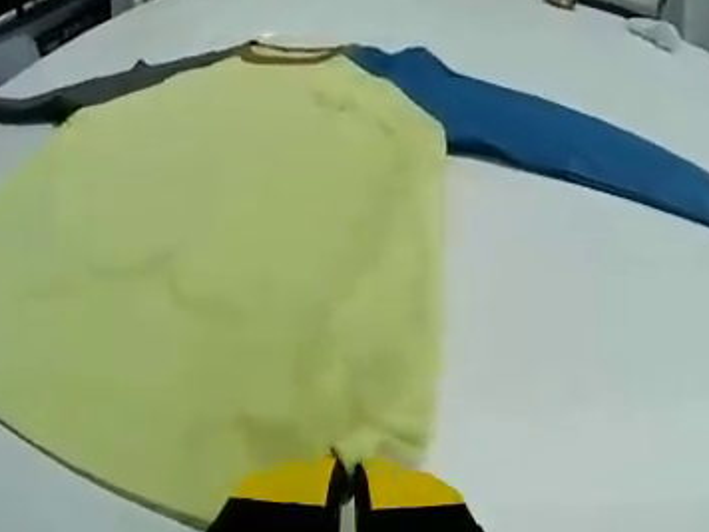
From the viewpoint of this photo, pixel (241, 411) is 0.14 meters away.
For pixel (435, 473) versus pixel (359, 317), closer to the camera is pixel (435, 473).
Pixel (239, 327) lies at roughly 0.17 meters from the camera.
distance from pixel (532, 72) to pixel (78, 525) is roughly 0.50 meters
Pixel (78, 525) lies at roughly 0.11 meters from the camera.
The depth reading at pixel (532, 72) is 0.39 meters.
